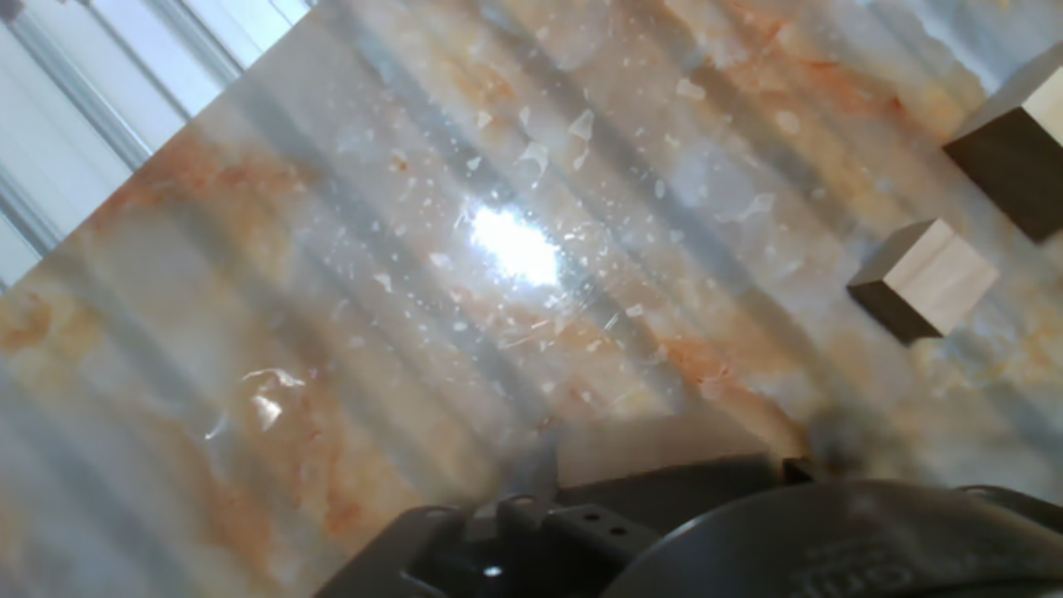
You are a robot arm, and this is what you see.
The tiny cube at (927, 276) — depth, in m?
About 0.256m.
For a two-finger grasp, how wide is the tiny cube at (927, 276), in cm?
About 3.7cm.
